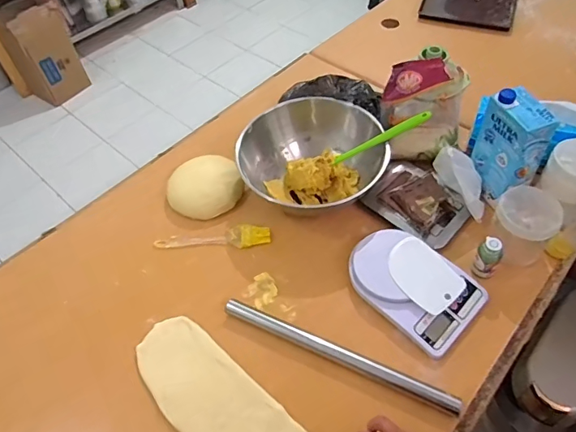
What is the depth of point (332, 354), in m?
0.64
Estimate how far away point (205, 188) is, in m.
0.84
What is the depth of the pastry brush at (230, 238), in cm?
80.7
